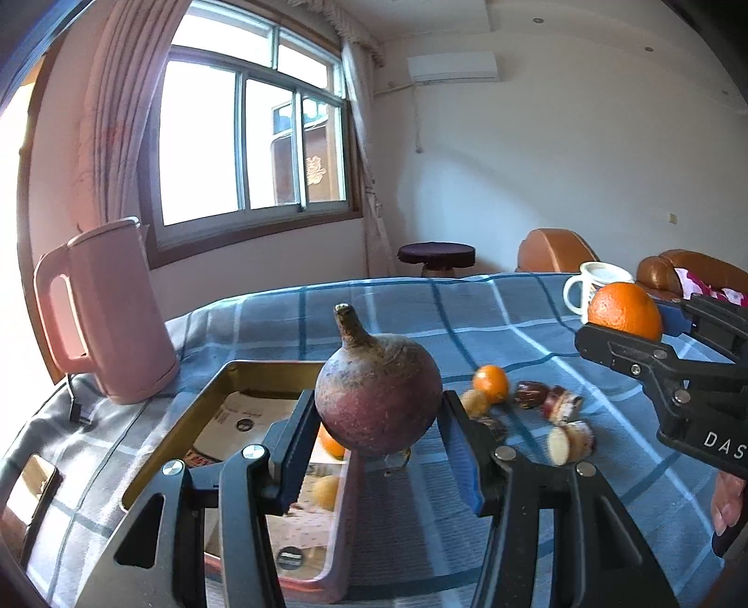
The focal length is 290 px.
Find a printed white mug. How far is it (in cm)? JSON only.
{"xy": [596, 275], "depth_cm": 37.2}
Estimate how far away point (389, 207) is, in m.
2.598
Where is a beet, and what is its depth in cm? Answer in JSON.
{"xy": [377, 391], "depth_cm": 9.1}
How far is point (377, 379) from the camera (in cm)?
9.2
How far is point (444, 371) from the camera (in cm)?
32.1
